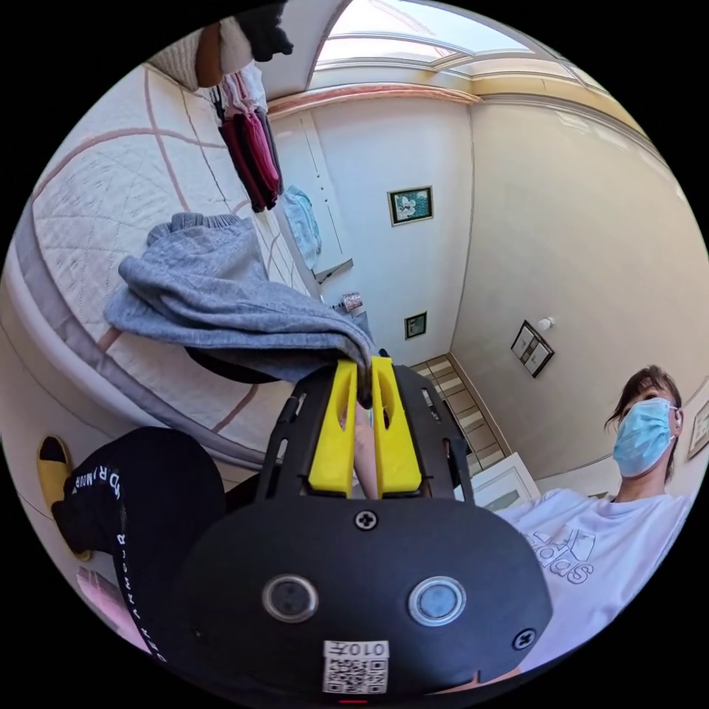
Which of the surface at <510, 376> or the surface at <266, 229> is the shorter distance from the camera? Reply in plain English.
Looking at the surface at <510, 376> and the surface at <266, 229>, the camera sits closer to the surface at <266, 229>.

Report the depth value at the surface at <540, 318>. Reply in plain English.
From where the picture was taken, the surface at <540, 318> is about 1.82 m away.

What's nearer the camera in this picture, the surface at <337, 287> or the surface at <361, 220>? Reply in plain English.
In the depth comparison of the surface at <337, 287> and the surface at <361, 220>, the closer one is the surface at <361, 220>.

Please tell me the depth of the surface at <464, 414> as seen from the camera. Reply in plain English.
The z-distance from the camera to the surface at <464, 414> is 3.77 m.

Guess how far the surface at <348, 241> is from the lens. Reply in plain English.
The surface at <348, 241> sits 2.25 m from the camera.

